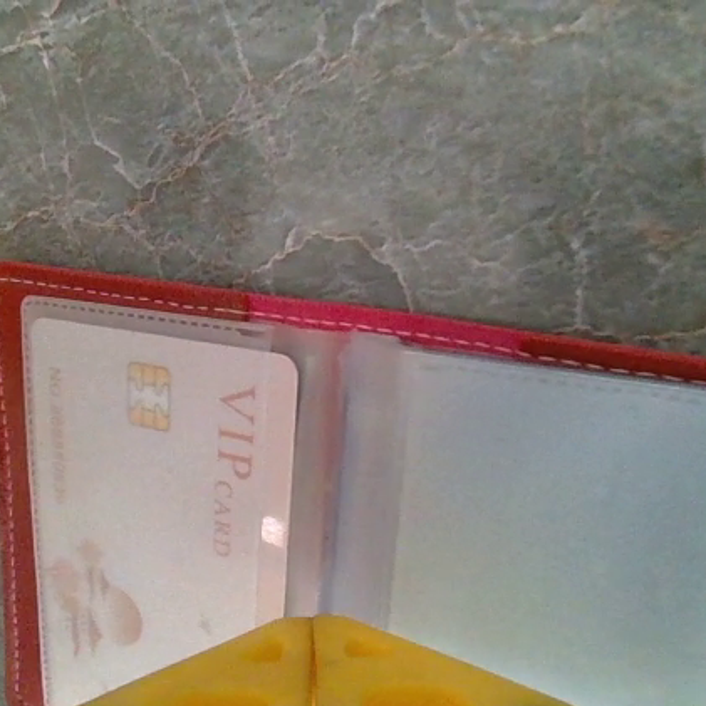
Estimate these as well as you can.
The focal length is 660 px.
Query: Hooking the red card holder at pixel <9, 284> and towing it leftward across the picture would take it which way, toward the centre or away from the centre?
Result: away from the centre
Query: Should someone behind the camera, looking the same way, grab the red card holder at pixel <9, 284> with their left or right hand if they want to reach across their body?
Result: right
